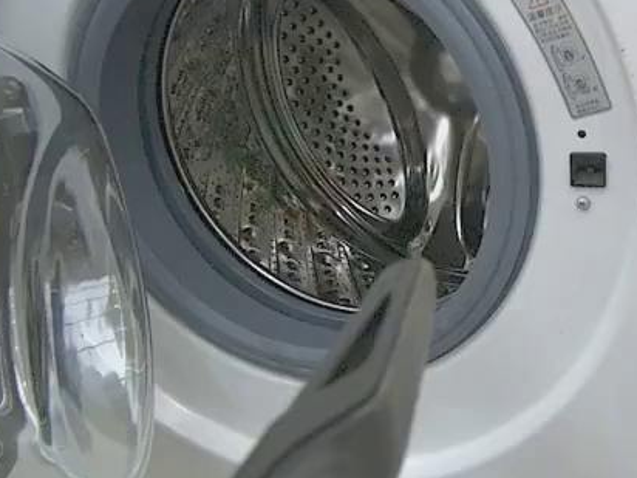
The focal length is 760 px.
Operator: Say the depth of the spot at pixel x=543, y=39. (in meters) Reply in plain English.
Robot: The camera sees the spot at pixel x=543, y=39 at a depth of 0.424 metres.
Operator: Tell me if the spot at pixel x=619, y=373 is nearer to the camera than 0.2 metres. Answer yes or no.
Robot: no
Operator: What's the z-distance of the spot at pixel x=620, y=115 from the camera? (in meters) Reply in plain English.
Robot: The z-distance from the camera to the spot at pixel x=620, y=115 is 0.413 metres.
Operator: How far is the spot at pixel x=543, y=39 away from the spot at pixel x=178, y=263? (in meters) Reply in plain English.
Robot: The actual distance between the spot at pixel x=543, y=39 and the spot at pixel x=178, y=263 is close to 0.337 metres.
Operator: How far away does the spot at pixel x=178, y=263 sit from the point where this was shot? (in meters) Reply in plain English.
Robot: The distance from the camera to the spot at pixel x=178, y=263 is 0.637 metres.
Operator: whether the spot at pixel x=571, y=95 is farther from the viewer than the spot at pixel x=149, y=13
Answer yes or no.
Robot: no
